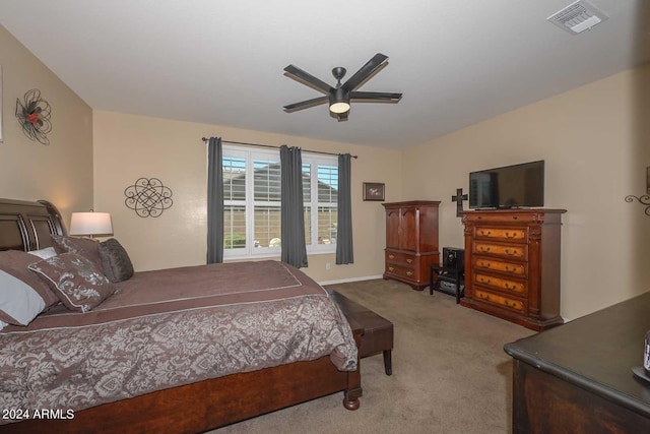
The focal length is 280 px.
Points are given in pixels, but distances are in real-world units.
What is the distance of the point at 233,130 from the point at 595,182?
185 inches

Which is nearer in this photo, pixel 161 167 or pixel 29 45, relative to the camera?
pixel 29 45

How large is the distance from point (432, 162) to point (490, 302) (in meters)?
2.64

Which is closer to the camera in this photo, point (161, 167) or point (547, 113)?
point (547, 113)

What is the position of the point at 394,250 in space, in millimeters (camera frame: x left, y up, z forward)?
(-1295, -624, 5152)

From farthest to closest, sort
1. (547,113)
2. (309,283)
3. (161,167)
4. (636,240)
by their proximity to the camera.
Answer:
(161,167)
(547,113)
(636,240)
(309,283)

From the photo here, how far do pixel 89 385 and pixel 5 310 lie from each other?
540 millimetres

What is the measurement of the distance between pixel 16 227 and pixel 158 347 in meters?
1.63

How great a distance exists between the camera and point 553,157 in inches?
131

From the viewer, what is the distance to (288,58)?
2.51 metres

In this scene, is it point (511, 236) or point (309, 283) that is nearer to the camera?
point (309, 283)

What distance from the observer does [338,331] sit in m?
1.74

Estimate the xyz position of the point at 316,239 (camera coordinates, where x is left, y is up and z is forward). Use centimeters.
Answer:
(16, -41, 511)

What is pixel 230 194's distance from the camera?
14.5 feet

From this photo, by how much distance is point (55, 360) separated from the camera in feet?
4.07

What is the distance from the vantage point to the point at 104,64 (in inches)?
102

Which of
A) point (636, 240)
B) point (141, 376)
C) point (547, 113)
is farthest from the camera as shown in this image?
point (547, 113)

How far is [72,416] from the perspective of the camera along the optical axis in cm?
132

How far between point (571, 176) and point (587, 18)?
1.78m

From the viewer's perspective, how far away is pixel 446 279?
4316 millimetres

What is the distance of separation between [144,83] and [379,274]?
4.82 metres

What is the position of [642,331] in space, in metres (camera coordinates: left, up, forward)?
(-0.97, -0.35, 0.84)

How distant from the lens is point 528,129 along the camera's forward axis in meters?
3.56
